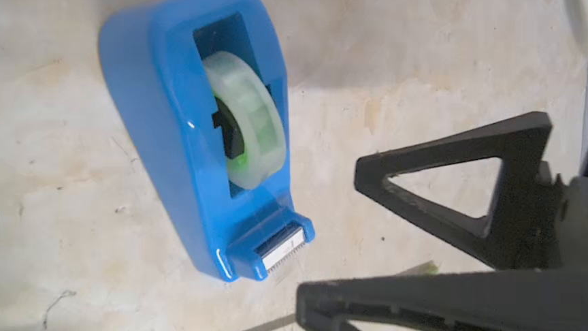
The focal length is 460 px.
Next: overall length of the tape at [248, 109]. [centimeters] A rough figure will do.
5 cm
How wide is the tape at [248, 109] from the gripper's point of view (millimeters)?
22 mm
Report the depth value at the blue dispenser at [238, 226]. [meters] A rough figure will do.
0.19 m
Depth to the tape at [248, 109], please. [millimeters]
162 mm
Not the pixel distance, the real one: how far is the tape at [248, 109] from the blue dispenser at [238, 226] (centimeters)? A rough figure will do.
5 cm
